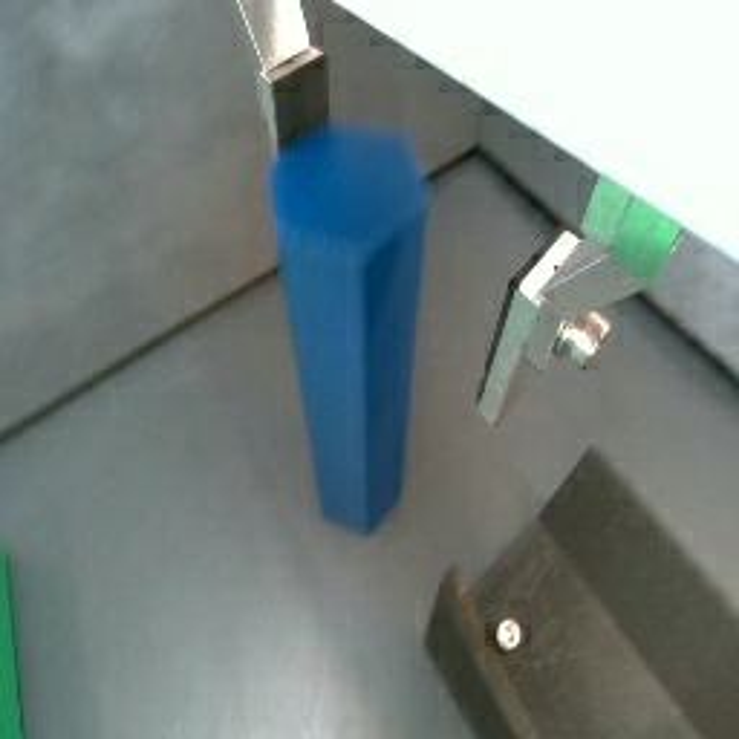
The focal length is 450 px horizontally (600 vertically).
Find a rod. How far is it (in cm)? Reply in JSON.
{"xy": [350, 324], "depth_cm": 13.7}
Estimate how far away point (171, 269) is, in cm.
29.8
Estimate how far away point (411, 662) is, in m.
0.212
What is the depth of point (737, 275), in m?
0.271
